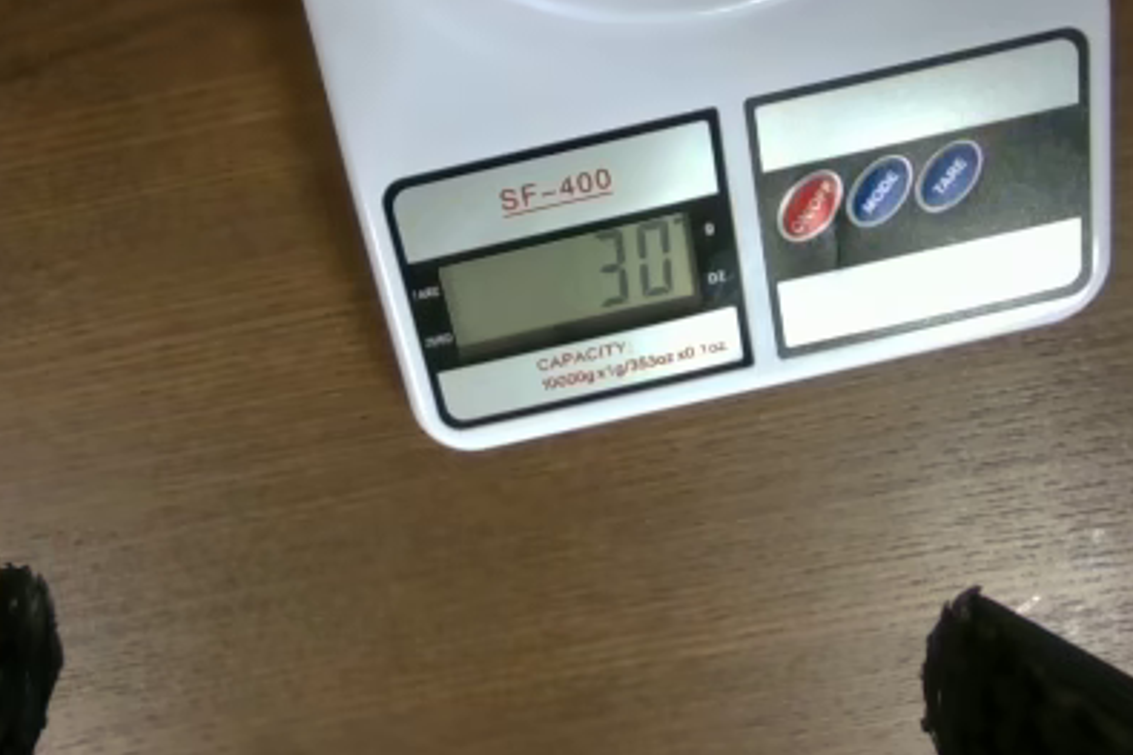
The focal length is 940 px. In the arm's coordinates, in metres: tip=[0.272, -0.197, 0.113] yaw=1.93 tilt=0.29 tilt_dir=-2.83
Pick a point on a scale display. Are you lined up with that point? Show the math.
Scale display: pixel (618, 268)
Spot straight below the gripper: (500, 385)
Offset right in the picture ≈ 0.023 m
Offset up in the picture ≈ 0.025 m
Picture right, in the arm's axes = (cos(yaw), sin(yaw)) = (cos(1.93), sin(1.93)) = (-0.352, 0.936)
Picture up, in the arm's axes = (-sin(yaw), cos(yaw)) = (-0.936, -0.352)
Move = offset right × picture right + offset up × picture up = 0.023 × (-0.352, 0.936) + 0.025 × (-0.936, -0.352) = (-0.031, 0.013) m
Target = tip + move = (0.272, -0.197) + (-0.031, 0.013) = (0.241, -0.184) m
Distance to move = √((-0.031)² + 0.013²) = 0.034 m
Lined up (within 0.02 m)? 0.034 ≥ 0.02, so no
